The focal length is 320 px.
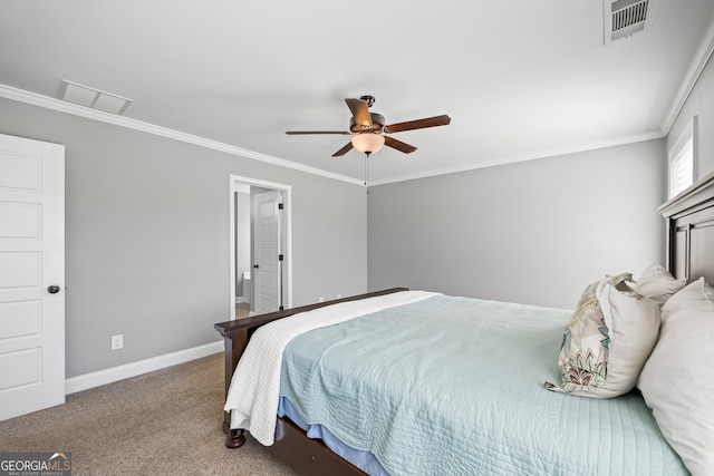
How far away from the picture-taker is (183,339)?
3.42m

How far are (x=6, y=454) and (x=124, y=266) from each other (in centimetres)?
151

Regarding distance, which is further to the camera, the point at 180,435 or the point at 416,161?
the point at 416,161

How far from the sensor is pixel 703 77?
2082 mm

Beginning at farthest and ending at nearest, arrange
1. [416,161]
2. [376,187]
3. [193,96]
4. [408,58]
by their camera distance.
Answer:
[376,187]
[416,161]
[193,96]
[408,58]

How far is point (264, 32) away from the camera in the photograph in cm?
183

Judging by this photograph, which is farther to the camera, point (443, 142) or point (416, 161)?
point (416, 161)

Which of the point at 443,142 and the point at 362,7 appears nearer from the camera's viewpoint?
the point at 362,7

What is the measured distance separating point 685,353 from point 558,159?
3.66 meters

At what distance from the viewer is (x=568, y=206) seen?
3885mm

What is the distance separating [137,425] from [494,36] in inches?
133

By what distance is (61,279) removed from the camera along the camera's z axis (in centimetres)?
254

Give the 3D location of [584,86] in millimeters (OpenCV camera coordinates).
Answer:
(1708, -1141, 2422)

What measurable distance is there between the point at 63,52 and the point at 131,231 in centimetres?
156

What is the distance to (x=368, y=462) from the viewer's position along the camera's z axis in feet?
4.47

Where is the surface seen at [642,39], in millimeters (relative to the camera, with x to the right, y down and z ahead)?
(1661, -1157, 1876)

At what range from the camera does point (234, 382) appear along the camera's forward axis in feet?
6.05

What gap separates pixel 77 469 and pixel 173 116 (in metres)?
2.68

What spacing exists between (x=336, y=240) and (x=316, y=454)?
12.9ft

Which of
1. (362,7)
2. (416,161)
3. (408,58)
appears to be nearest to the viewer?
(362,7)

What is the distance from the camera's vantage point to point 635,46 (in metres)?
1.94

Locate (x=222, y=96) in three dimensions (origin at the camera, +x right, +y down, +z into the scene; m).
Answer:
(-1.08, -1.13, 2.58)

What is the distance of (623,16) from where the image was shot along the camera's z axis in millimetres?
1680
